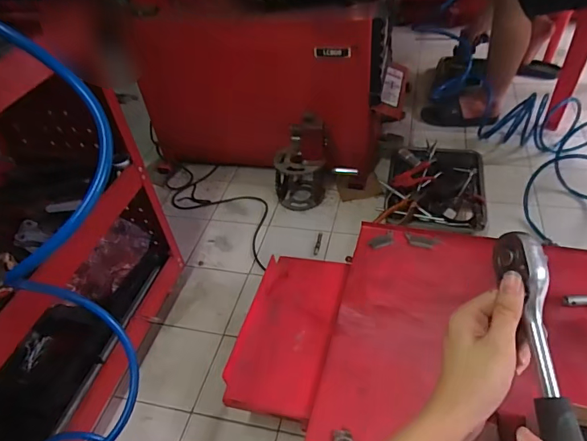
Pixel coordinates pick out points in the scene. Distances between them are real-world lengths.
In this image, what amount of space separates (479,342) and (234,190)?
1.19m

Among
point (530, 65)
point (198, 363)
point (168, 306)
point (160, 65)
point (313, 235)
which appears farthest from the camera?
point (530, 65)

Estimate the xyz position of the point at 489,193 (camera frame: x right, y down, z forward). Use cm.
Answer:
(68.1, -9.3, 148.5)

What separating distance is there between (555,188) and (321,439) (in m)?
1.06

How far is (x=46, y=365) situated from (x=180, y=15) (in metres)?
1.09

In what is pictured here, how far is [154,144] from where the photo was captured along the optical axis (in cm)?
161.2

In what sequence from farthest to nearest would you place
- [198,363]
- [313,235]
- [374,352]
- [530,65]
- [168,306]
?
[530,65] > [313,235] > [168,306] > [198,363] > [374,352]

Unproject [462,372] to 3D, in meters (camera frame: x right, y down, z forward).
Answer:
(0.131, 0.118, 0.328)

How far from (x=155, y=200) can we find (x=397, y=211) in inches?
26.47

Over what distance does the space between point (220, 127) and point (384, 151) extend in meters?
0.70

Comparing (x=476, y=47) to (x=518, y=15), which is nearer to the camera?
(x=518, y=15)

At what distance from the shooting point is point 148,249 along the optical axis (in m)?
1.10

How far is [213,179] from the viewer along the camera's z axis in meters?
1.51

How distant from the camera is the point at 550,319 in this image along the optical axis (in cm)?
82.2

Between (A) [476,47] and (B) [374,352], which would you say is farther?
(A) [476,47]

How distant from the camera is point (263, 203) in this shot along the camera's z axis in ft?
4.59

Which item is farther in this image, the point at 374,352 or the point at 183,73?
the point at 183,73

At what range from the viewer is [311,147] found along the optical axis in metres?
1.25

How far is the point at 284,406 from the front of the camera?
0.75 m

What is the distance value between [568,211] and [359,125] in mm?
654

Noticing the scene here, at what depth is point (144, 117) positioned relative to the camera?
5.076 ft

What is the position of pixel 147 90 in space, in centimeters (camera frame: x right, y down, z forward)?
(-51.5, -45.6, 154.1)

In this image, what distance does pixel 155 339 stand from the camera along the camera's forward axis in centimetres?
105.6
